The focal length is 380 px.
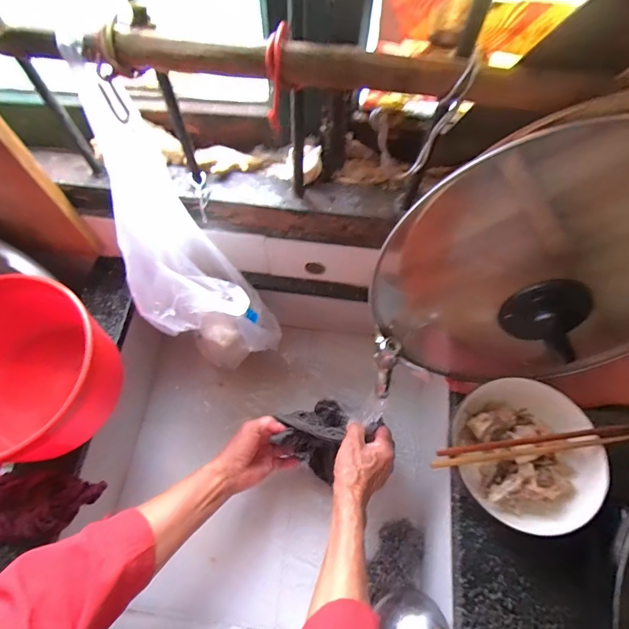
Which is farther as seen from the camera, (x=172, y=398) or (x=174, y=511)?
(x=172, y=398)

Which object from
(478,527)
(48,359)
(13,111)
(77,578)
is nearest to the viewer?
(77,578)

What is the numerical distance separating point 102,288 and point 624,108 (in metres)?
0.571

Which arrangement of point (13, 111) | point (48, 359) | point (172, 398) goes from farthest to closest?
point (172, 398), point (48, 359), point (13, 111)

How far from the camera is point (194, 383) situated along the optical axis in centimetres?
67.6

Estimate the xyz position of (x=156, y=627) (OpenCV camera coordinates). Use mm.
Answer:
(-205, 404, 465)

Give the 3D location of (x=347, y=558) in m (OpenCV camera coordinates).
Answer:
(0.034, 0.253, 0.382)

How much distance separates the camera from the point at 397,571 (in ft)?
1.681

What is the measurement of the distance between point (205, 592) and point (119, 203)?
1.730ft

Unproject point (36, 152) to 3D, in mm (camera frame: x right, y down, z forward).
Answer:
(-276, -160, 370)

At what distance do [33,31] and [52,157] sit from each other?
11.3 centimetres

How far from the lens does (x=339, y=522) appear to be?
41.4cm

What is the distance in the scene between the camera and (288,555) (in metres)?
0.549

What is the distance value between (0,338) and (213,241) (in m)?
0.259

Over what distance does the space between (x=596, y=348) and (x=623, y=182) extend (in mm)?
225

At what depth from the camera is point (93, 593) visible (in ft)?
0.960

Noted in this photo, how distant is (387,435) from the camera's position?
50.0cm

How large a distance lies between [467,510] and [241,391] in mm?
409

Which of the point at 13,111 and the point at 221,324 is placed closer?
the point at 13,111

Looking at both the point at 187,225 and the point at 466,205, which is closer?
the point at 466,205

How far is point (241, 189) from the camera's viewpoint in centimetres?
42.1

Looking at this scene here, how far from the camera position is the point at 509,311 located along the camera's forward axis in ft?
1.119

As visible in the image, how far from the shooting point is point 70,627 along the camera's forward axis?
27.2cm
